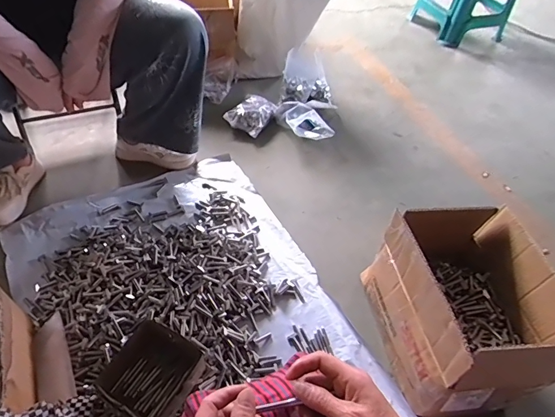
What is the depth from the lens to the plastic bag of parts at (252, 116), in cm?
142.5
